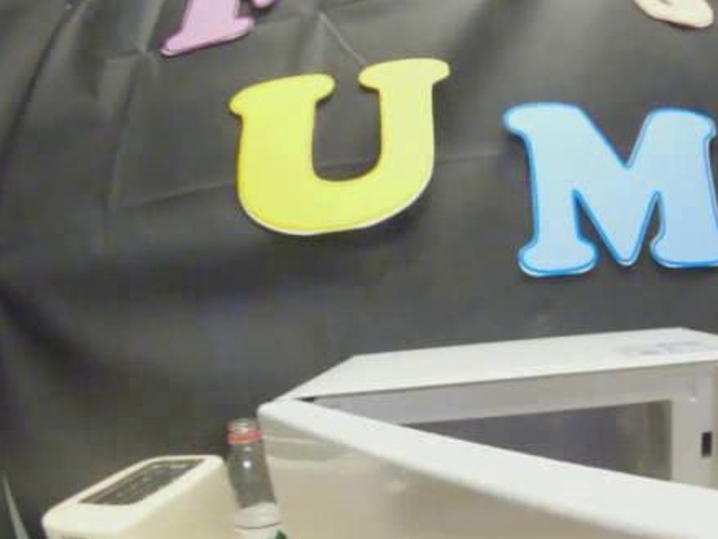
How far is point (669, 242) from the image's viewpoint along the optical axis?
0.739m

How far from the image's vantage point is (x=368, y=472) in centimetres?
22.5

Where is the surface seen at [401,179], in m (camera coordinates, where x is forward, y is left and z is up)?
(0.793, -0.058, 0.155)

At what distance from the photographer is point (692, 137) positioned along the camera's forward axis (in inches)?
30.02

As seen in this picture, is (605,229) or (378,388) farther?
(605,229)

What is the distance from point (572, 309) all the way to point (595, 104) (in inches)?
15.97

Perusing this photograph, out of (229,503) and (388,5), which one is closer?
(229,503)

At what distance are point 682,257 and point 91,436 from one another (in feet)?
3.419

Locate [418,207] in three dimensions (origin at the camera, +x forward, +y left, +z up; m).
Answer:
(0.790, -0.085, 0.106)

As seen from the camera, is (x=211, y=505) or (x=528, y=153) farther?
(x=528, y=153)

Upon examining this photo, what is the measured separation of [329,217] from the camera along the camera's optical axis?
795 mm

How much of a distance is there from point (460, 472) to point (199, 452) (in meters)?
0.710

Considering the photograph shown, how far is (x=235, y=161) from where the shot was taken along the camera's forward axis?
0.831 m

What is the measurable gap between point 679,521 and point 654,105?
0.894m

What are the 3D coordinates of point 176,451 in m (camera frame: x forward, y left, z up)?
(0.775, 0.313, -0.305)

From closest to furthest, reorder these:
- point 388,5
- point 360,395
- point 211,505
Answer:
point 360,395, point 211,505, point 388,5

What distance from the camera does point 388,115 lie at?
81.9 centimetres

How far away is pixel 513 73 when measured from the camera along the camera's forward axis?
81.6cm

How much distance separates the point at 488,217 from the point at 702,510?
70.5 centimetres

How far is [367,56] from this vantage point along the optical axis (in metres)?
0.858

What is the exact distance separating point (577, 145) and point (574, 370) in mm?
566

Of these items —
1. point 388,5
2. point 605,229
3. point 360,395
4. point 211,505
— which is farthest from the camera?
point 388,5

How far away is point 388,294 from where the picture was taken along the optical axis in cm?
77.8
